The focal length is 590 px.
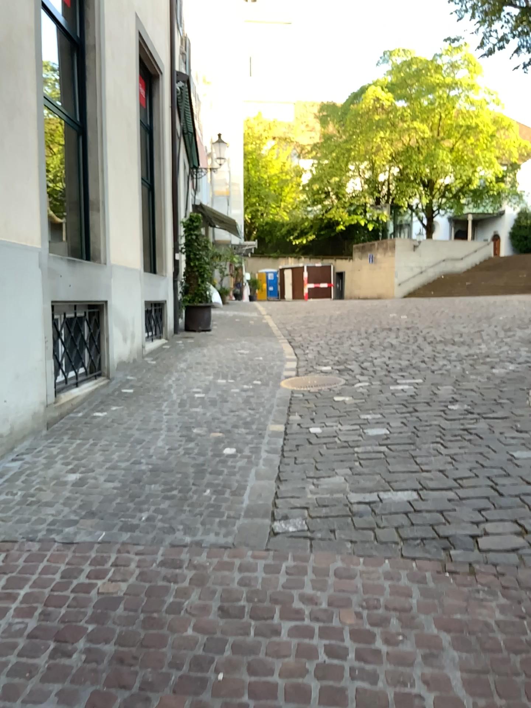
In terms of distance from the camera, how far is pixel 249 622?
2.22m

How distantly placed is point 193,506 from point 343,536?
33.6 inches

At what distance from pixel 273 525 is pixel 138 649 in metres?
1.08

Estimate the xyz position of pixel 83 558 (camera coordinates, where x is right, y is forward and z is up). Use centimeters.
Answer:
(-82, 269, -97)

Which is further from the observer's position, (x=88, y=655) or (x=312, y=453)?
(x=312, y=453)

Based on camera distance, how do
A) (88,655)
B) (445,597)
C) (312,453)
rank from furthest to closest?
(312,453), (445,597), (88,655)

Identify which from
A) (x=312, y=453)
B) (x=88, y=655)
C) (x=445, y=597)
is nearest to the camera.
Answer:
(x=88, y=655)

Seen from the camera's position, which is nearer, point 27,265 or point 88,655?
point 88,655

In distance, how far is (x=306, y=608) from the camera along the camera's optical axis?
2.30m

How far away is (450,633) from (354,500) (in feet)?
3.93

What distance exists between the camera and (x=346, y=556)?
271cm

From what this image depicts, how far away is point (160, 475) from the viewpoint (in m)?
3.69

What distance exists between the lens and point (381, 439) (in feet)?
14.1

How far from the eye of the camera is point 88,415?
4953 mm

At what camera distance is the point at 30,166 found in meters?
4.14

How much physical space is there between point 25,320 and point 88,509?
168 cm

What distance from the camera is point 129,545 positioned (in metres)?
2.82

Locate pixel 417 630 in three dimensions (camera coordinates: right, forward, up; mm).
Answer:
(559, 2160, -1036)

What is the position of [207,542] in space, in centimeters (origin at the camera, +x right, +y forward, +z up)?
(-27, 285, -94)

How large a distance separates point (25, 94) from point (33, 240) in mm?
984

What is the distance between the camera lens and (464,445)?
413 centimetres

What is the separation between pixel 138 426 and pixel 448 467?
236 centimetres
